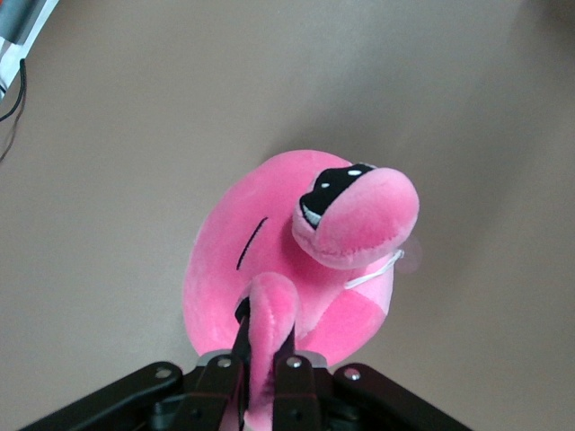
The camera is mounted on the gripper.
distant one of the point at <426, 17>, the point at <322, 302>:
The point at <426, 17>.
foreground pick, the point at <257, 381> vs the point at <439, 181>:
The point at <257, 381>.
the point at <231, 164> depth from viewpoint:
409 mm.
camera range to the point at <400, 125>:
419 mm.
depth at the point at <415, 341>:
436 mm.
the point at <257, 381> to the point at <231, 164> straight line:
314 mm.
